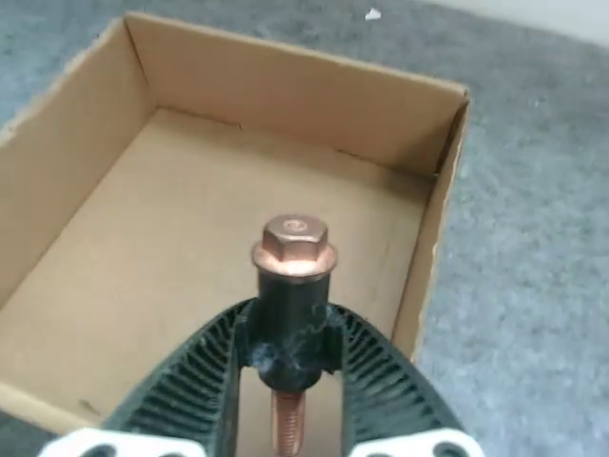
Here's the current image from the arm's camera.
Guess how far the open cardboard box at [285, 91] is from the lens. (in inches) 7.4in
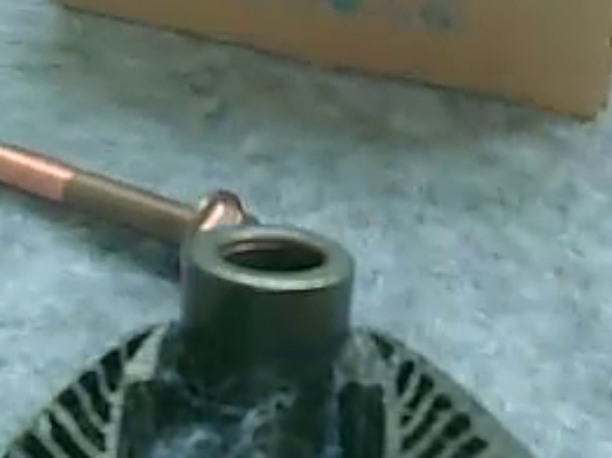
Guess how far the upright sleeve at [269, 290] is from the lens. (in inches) 4.2in
